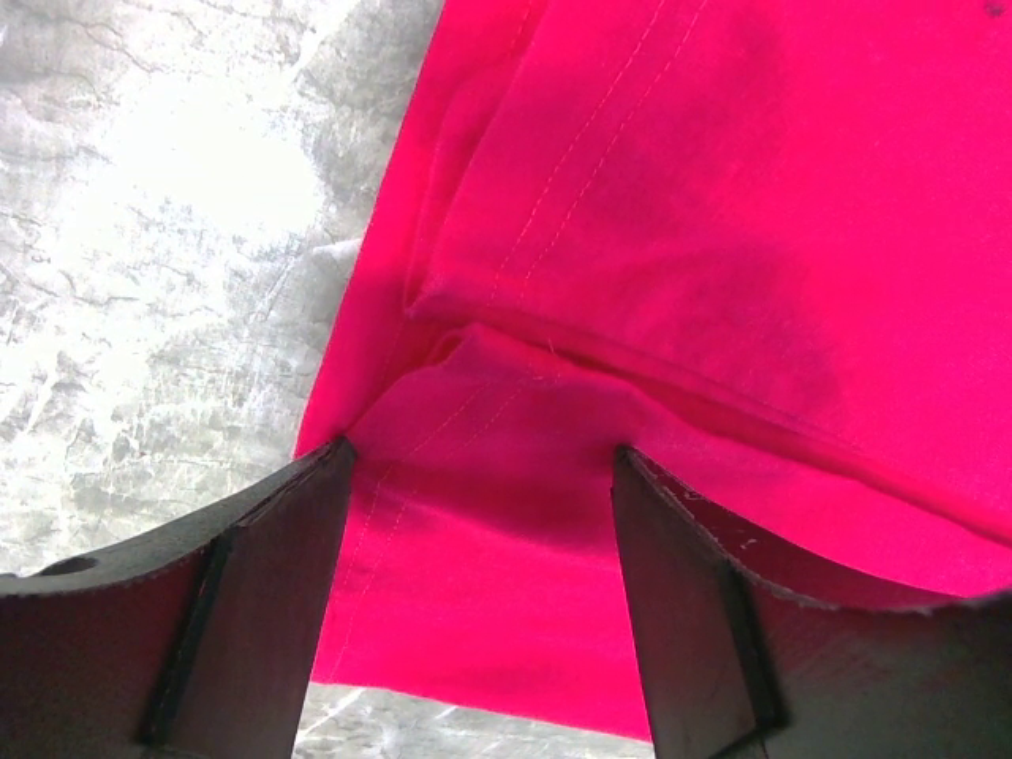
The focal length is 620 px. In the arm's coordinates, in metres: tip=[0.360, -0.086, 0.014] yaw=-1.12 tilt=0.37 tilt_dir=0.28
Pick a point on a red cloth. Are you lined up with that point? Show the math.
Red cloth: at (698, 233)
Where the gripper would land: (479, 457)
Gap right in the image ~ 0.045 m
Gap up in the image ~ 0.055 m
Image right, in the arm's axes = (cos(yaw), sin(yaw)) = (cos(-1.12), sin(-1.12)) = (0.436, -0.900)
Image up, in the arm's axes = (-sin(yaw), cos(yaw)) = (0.900, 0.436)
Move = gap right * image right + gap up * image up = 0.045 * (0.436, -0.900) + 0.055 * (0.900, 0.436) = (0.069, -0.017) m
New position = tip + move = (0.360, -0.086) + (0.069, -0.017) = (0.429, -0.103) m
Distance to move = sqrt(0.069**2 + (-0.017)**2) = 0.071 m
Lined up (within 0.02 m)? 0.071 >= 0.02, so no
